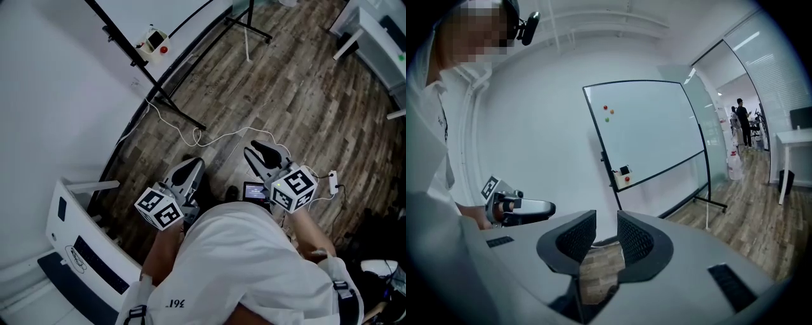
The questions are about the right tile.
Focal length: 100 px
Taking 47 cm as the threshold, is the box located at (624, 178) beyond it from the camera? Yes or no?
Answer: yes
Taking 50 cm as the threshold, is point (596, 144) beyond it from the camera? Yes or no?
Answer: yes
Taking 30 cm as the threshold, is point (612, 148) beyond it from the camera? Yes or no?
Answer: yes
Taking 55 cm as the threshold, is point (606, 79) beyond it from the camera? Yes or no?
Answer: yes
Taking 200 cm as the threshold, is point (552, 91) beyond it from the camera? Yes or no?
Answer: no
